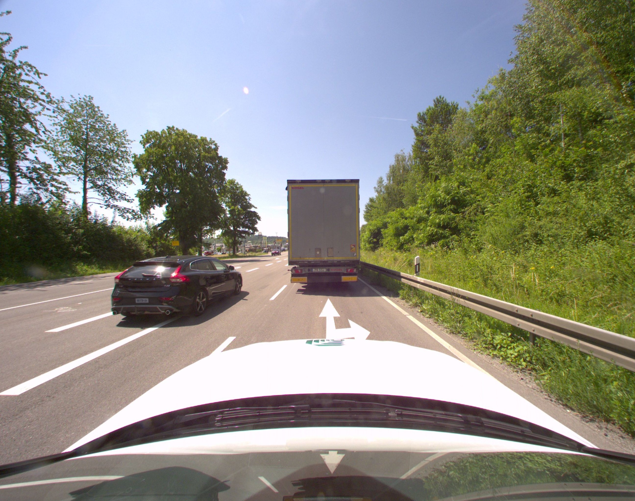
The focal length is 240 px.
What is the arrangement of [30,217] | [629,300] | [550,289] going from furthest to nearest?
1. [30,217]
2. [550,289]
3. [629,300]

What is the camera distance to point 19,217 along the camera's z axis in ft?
56.7

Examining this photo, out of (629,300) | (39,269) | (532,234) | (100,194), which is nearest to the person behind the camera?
(629,300)

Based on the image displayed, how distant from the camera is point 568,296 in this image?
17.2ft

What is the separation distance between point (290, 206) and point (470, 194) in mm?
12004

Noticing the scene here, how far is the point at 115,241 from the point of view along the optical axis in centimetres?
2471

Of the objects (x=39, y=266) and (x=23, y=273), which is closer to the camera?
(x=23, y=273)

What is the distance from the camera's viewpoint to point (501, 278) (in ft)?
21.7

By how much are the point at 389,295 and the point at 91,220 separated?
29276 millimetres

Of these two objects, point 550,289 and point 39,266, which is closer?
point 550,289

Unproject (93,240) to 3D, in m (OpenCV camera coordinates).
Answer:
(-21.64, -0.84, 22.48)

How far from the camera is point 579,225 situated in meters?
7.51

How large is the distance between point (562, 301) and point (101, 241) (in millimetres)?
32027

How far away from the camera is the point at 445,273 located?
1064cm

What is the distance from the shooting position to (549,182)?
9.77 meters

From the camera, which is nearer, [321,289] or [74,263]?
[321,289]

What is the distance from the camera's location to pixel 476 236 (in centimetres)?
1206

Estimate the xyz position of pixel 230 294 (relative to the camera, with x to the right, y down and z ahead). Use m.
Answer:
(-2.89, 1.42, 7.51)

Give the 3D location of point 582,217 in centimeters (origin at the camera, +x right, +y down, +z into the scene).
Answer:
(874, -105, 797)

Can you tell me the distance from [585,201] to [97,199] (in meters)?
36.1

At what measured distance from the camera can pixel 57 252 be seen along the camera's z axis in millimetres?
18733

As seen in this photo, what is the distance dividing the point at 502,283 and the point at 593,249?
1987 mm

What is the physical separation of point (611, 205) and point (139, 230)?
136 feet
